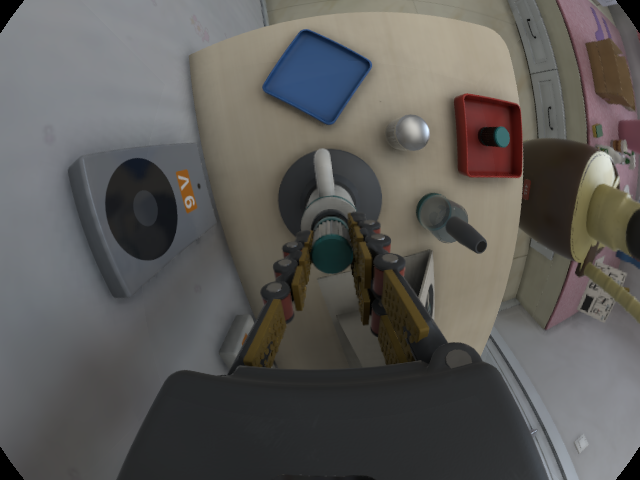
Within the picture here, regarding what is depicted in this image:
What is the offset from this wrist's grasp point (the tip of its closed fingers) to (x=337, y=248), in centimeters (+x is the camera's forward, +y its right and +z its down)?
(-1.3, 0.3, -0.2)

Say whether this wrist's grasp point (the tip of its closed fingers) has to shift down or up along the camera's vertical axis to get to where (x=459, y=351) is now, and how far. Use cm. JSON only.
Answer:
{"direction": "down", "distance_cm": 2.2}

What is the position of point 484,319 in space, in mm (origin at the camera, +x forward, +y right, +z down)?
(404, 371, 179)

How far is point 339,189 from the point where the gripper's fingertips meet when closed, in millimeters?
107

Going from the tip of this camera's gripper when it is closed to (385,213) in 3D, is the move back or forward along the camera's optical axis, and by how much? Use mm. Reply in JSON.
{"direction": "forward", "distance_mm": 154}

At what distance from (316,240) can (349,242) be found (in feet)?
0.075

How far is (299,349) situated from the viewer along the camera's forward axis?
440 millimetres

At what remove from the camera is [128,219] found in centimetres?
13.2

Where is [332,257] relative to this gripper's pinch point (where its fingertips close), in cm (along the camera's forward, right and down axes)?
(-1.0, 0.0, 0.5)

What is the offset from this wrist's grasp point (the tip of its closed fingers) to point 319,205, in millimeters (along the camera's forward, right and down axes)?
(36, -9, -38)

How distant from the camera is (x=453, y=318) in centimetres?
40.0

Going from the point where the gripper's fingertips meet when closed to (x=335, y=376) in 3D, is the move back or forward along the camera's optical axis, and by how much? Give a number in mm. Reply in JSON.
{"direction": "back", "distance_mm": 118}

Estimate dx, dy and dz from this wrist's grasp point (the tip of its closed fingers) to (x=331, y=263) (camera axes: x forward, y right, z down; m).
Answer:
(-0.008, 0.000, 0.009)

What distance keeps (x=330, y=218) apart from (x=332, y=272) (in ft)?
0.158

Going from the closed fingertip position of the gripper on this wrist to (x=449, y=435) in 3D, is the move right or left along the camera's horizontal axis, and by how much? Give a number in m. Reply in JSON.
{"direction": "right", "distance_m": 0.016}

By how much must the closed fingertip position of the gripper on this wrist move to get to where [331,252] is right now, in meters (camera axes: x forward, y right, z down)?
(-0.012, -0.001, 0.001)

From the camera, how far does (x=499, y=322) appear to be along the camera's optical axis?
1.192 metres

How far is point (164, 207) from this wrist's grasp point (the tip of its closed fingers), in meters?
0.157

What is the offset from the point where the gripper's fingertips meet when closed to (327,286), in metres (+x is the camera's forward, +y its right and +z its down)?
(0.202, 0.004, 0.069)

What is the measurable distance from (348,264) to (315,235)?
0.112 ft
